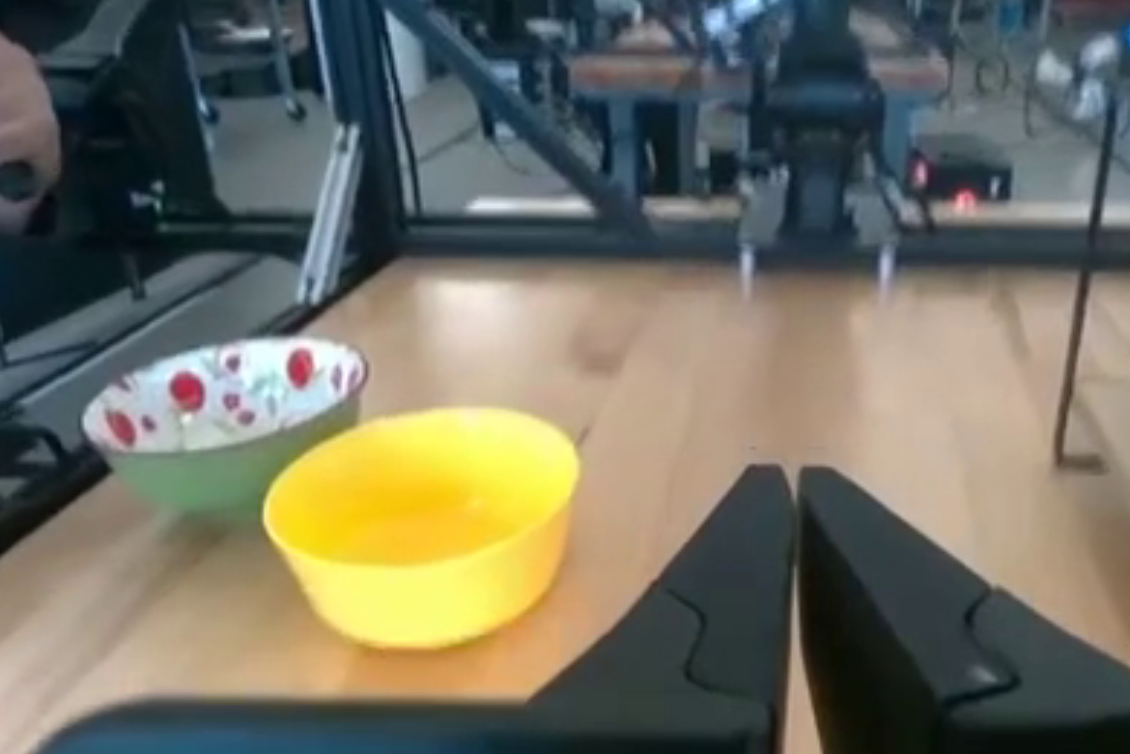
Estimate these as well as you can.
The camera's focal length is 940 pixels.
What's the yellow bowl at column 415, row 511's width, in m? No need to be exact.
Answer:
0.11 metres
